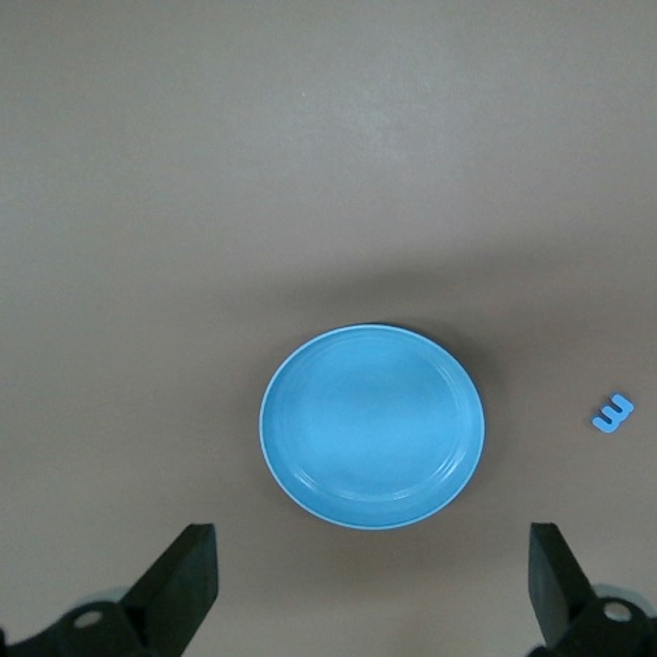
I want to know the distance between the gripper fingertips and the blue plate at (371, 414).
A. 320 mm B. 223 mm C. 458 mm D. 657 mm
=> A
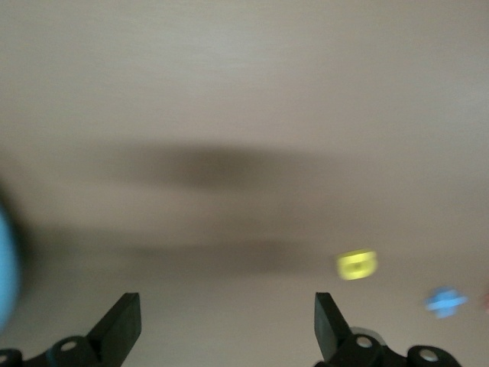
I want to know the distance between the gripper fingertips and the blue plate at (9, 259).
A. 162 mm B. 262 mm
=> A
